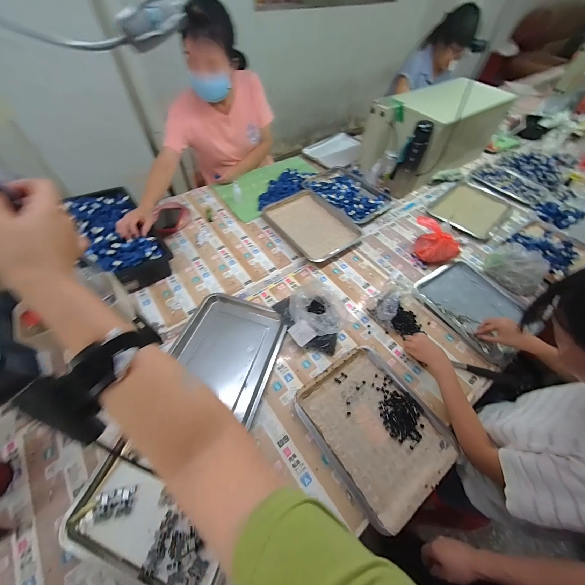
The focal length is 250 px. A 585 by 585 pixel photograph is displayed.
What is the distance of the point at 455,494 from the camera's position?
0.699m

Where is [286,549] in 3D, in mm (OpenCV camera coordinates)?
(-4, 157, 150)

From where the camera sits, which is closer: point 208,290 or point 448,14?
point 208,290

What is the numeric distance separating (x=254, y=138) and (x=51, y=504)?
1261 millimetres

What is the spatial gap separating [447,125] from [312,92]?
1.640m

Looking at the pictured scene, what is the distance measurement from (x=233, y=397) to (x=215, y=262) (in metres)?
0.445

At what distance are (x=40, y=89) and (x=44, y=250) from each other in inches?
56.02

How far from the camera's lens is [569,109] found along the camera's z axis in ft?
4.422

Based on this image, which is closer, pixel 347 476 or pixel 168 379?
pixel 168 379

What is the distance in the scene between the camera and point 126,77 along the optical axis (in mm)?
1260

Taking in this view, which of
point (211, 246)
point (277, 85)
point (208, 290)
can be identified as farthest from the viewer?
point (277, 85)

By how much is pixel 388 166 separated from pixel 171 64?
4.450 feet

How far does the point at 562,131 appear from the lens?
4.167ft

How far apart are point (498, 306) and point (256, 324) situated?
0.733 metres

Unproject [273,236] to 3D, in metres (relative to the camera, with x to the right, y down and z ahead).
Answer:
(-0.071, -0.209, 0.917)

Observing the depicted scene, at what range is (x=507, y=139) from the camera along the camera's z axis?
4.582ft

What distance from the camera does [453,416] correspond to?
556 millimetres

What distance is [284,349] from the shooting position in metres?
0.679

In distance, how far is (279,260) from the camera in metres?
0.854

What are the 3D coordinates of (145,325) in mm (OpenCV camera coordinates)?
(-383, 86, 639)

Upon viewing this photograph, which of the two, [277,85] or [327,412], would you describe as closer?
[327,412]

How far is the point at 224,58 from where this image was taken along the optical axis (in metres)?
0.777

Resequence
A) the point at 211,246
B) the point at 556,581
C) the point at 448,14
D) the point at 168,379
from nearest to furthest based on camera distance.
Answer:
1. the point at 168,379
2. the point at 556,581
3. the point at 211,246
4. the point at 448,14
